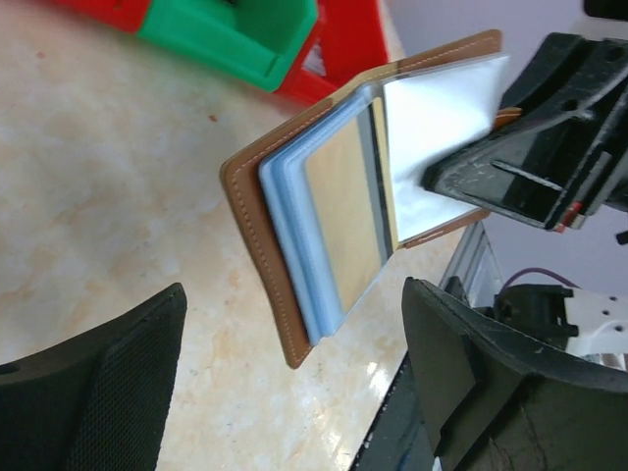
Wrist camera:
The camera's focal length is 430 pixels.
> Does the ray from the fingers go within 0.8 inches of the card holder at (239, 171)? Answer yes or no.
no
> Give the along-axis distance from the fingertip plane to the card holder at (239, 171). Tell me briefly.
0.8 inches forward.
